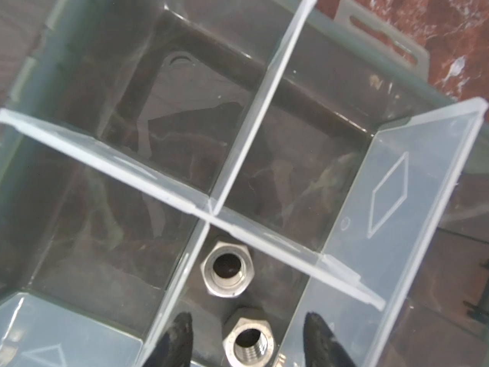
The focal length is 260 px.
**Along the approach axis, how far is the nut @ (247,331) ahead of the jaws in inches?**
1.0

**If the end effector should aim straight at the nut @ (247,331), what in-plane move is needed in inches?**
right: 0.1, then down: 1.5

